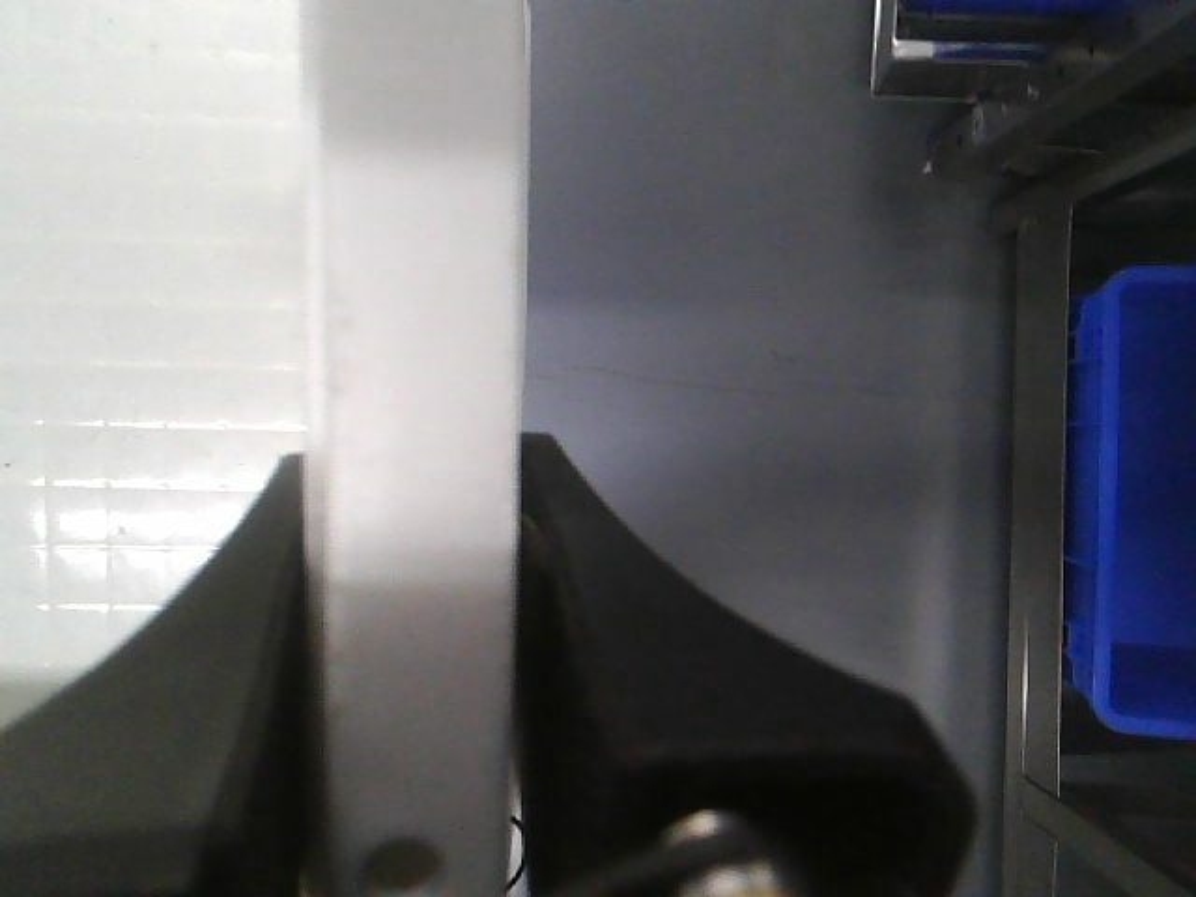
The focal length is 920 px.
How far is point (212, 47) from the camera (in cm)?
27.7
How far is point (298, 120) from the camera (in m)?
0.284
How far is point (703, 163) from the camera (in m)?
0.967
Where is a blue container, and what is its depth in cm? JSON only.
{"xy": [1131, 402], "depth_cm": 107.0}
